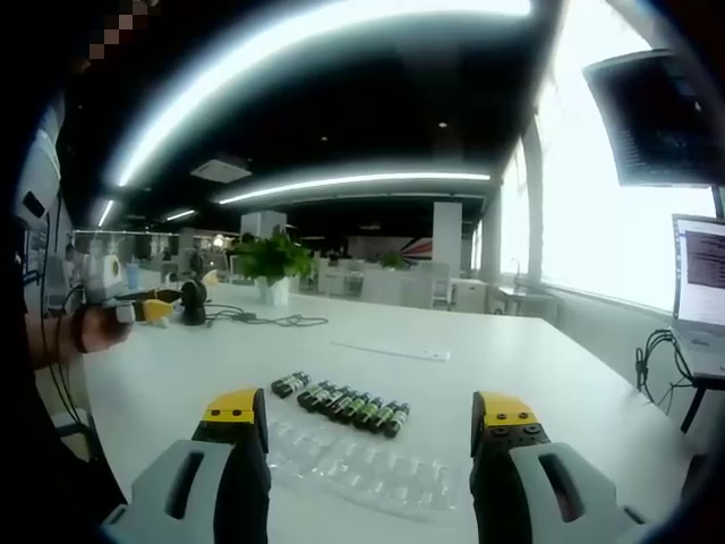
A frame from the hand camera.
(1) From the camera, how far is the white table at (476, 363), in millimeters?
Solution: Roughly 494 millimeters.
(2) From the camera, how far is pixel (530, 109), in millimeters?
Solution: Roughly 1708 millimeters.
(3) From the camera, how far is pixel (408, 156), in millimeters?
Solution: Roughly 3522 millimeters.
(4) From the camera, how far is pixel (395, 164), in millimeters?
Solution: Roughly 3808 millimeters.
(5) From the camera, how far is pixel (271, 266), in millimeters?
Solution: Roughly 930 millimeters.
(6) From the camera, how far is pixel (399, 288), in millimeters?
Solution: Roughly 1412 millimeters.
